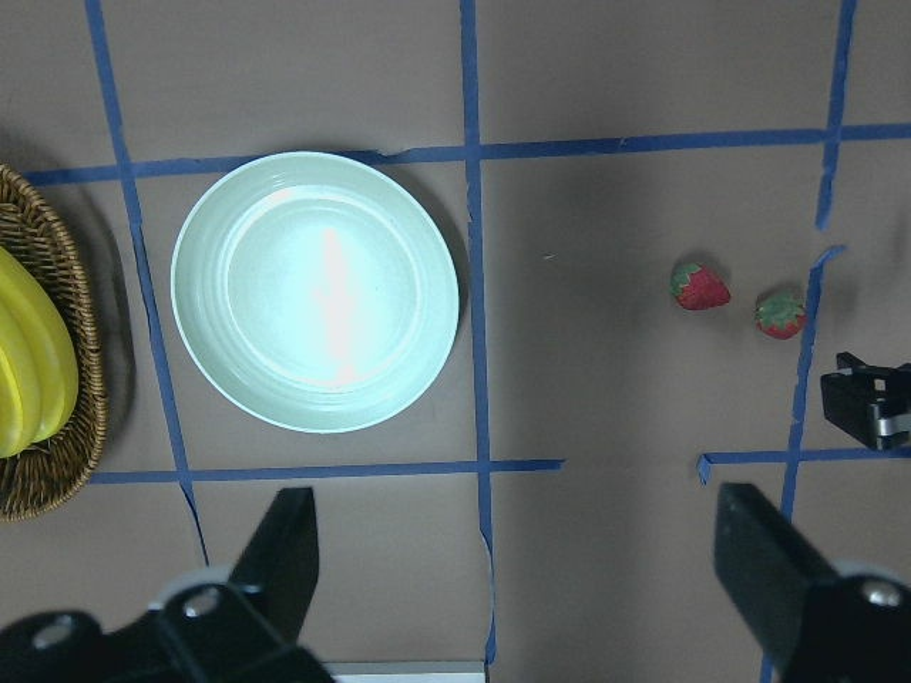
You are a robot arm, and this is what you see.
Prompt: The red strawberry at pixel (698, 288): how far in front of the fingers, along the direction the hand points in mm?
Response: 295

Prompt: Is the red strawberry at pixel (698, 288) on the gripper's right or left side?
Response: right

